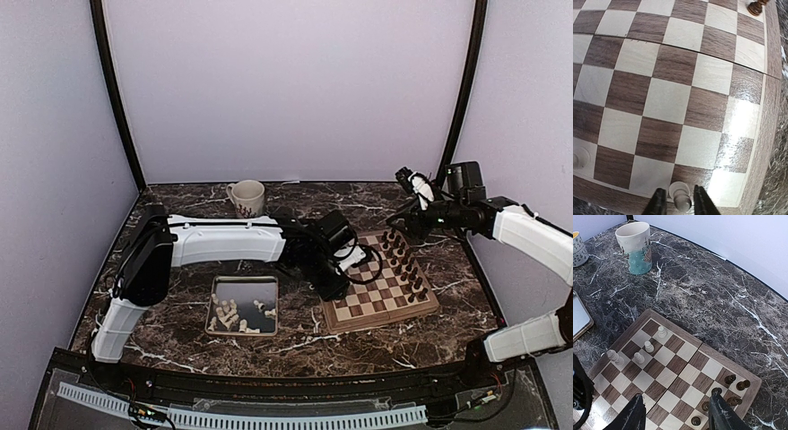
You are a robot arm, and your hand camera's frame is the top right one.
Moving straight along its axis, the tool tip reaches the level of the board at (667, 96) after 5 cm.
